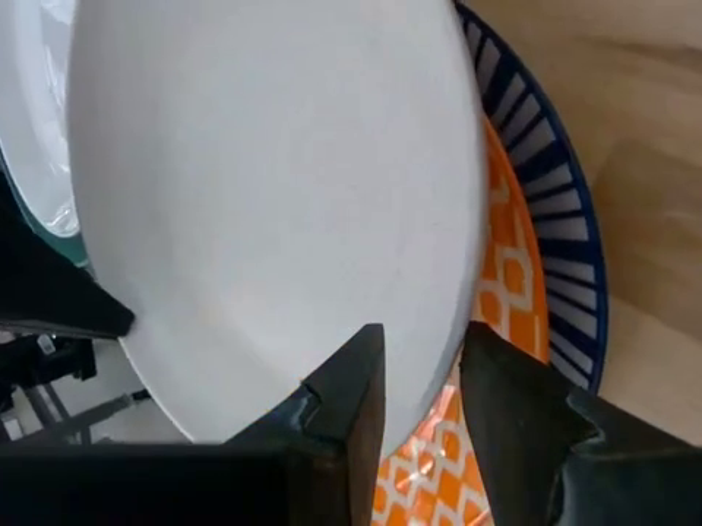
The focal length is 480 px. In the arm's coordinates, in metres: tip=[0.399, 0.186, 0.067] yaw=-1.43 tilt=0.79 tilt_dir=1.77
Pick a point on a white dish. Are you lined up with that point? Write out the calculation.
White dish: pixel (21, 28)
Where the gripper would land if lowered vertically: (498, 300)
Error right in the picture ≈ -0.379 m
Error up in the picture ≈ 0.082 m
Picture right, in the arm's axes = (cos(yaw), sin(yaw)) = (cos(-1.43), sin(-1.43)) = (0.140, -0.990)
Picture up, in the arm's axes = (-sin(yaw), cos(yaw)) = (0.990, 0.140)
Move = error right · picture right + error up · picture up = -0.379 · (0.140, -0.990) + 0.082 · (0.990, 0.140) = (0.028, 0.387) m
Target = tip + move = (0.399, 0.186) + (0.028, 0.387) = (0.427, 0.573) m
Length of the move = √(0.028² + 0.387²) = 0.388 m
Lined up (within 0.02 m)? 0.388 ≥ 0.02, so no
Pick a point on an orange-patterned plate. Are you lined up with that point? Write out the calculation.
Orange-patterned plate: pixel (430, 487)
Where the gripper would land if lowered vertically: (498, 300)
Error right in the picture ≈ -0.014 m
Error up in the picture ≈ -0.076 m
Picture right, in the arm's axes = (cos(yaw), sin(yaw)) = (cos(-1.43), sin(-1.43)) = (0.140, -0.990)
Picture up, in the arm's axes = (-sin(yaw), cos(yaw)) = (0.990, 0.140)
Move = error right · picture right + error up · picture up = -0.014 · (0.140, -0.990) + (-0.076) · (0.990, 0.140) = (-0.077, 0.003) m
Target = tip + move = (0.399, 0.186) + (-0.077, 0.003) = (0.322, 0.189) m
Length of the move = √((-0.077)² + 0.003²) = 0.077 m
Lined up (within 0.02 m)? 0.077 ≥ 0.02, so no
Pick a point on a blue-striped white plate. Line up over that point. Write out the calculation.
Blue-striped white plate: pixel (518, 107)
Where the gripper would land if lowered vertically: (498, 300)
Error right in the picture ≈ -0.009 m (measured in the arm's xy plane; from this camera angle, the point appears right of the landing spot)
Error up in the picture ≈ 0.049 m
Picture right, in the arm's axes = (cos(yaw), sin(yaw)) = (cos(-1.43), sin(-1.43)) = (0.140, -0.990)
Picture up, in the arm's axes = (-sin(yaw), cos(yaw)) = (0.990, 0.140)
Move = error right · picture right + error up · picture up = -0.009 · (0.140, -0.990) + 0.049 · (0.990, 0.140) = (0.047, 0.016) m
Target = tip + move = (0.399, 0.186) + (0.047, 0.016) = (0.446, 0.202) m
Length of the move = √(0.047² + 0.016²) = 0.050 m
Already lined up (within 0.02 m)? 0.050 ≥ 0.02, so no
